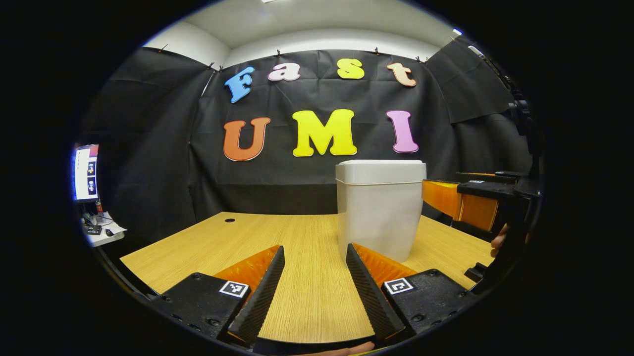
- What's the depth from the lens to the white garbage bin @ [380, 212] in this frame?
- About 0.267 meters from the camera.
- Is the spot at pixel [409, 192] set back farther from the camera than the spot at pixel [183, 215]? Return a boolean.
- false
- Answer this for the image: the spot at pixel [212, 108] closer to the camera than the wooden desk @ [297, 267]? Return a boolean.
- false
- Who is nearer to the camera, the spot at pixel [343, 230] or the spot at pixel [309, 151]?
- Closer: the spot at pixel [343, 230]
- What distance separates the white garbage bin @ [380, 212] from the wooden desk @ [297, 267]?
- Roughly 0.242 meters in a straight line.
